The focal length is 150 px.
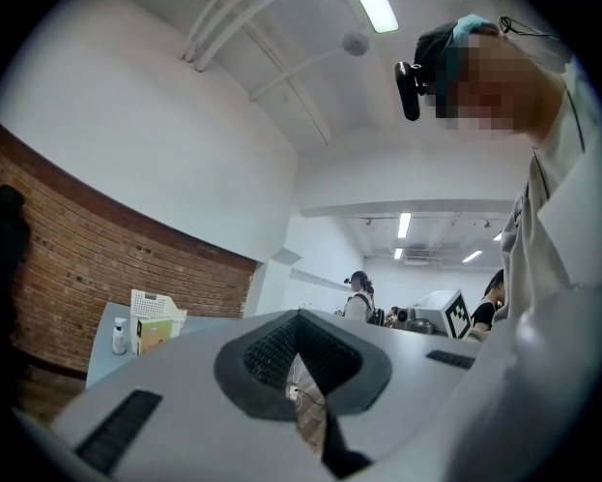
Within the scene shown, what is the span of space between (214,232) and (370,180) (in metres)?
1.587

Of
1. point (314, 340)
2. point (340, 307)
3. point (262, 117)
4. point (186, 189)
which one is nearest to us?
point (314, 340)

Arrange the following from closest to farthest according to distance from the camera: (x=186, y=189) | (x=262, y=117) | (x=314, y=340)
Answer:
(x=314, y=340), (x=186, y=189), (x=262, y=117)

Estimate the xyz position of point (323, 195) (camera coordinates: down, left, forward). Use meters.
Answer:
(-0.538, -0.261, 1.655)

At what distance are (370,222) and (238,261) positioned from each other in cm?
295.3

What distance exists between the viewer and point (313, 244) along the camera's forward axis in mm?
2521

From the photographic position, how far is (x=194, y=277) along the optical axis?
1082 millimetres

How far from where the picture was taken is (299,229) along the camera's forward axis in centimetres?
176.5

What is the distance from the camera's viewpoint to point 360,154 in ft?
5.096

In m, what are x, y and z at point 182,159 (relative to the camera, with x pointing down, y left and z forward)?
(-0.622, 0.898, 0.831)

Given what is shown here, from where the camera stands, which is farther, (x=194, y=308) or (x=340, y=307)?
(x=340, y=307)

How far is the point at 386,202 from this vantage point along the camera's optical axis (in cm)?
125.8

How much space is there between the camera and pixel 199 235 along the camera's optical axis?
1.006 metres

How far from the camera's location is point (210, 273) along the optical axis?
1204 millimetres

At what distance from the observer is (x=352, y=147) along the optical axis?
1658 millimetres

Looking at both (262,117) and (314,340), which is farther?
(262,117)

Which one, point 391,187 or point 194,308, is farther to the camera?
point 391,187

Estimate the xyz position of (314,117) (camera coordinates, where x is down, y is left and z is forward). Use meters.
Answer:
(-1.540, -0.177, 1.499)

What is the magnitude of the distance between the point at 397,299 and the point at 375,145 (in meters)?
5.871

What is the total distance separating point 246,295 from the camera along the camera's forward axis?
155.3 centimetres

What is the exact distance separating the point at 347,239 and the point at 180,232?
3.912 m

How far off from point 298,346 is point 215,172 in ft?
4.589

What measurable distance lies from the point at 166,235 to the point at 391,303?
6.871 m
